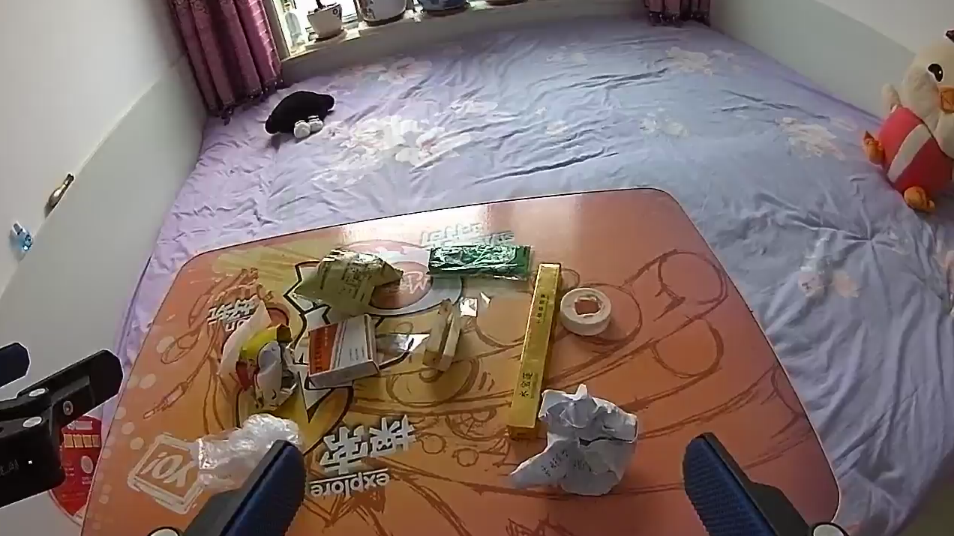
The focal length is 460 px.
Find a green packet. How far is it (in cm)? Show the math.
Location: (451, 259)
Endpoints: (429, 257), (530, 262)
Span in pixels = √((530 - 429)² + (262 - 257)²) = 101 px
Actual span ≈ 9.0 cm
Distance from the camera = focal length · actual span / span in pixels = 460 · 9.0 / 101 = 41.0 cm
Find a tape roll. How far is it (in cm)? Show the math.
Location: (588, 320)
Endpoints: (560, 307), (610, 315)
Span in pixels = √((610 - 560)² + (315 - 307)²) = 51 px
Actual span ≈ 3.9 cm
Distance from the camera = focal length · actual span / span in pixels = 460 · 3.9 / 51 = 35.2 cm
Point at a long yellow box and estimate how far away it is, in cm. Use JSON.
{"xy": [526, 398], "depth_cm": 29.2}
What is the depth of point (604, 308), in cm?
34.5
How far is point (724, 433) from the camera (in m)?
0.272
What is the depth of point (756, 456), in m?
0.257
